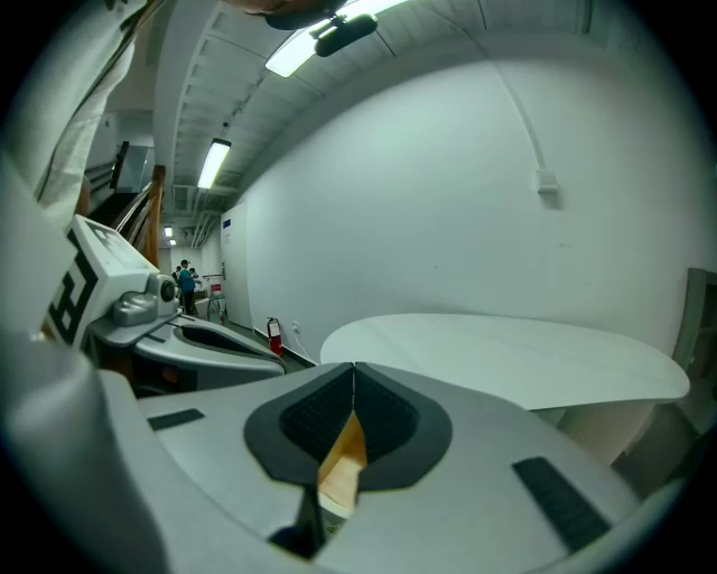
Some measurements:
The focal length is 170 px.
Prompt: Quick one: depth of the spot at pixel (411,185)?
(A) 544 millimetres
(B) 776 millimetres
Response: B

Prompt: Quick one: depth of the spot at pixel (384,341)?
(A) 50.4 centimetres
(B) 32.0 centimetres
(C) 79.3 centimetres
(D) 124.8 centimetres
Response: A

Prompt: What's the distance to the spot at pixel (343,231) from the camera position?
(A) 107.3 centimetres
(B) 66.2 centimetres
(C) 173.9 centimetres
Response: A

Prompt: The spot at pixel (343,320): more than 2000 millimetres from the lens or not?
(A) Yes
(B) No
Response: B

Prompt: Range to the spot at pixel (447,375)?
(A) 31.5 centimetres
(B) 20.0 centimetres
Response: A

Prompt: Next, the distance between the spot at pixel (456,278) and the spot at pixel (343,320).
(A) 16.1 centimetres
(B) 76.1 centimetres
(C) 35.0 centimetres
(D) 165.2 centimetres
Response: B

